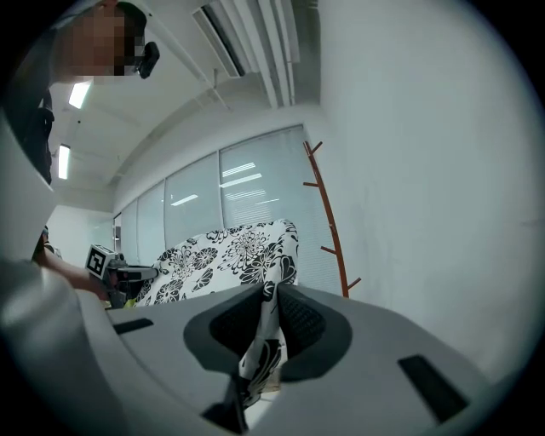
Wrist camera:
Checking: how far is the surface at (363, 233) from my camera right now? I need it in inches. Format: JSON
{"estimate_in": 40.8}
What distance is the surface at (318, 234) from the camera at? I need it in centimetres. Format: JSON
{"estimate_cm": 118.2}
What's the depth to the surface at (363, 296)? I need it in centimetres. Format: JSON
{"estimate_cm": 90.2}
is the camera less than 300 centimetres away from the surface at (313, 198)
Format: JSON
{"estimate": true}
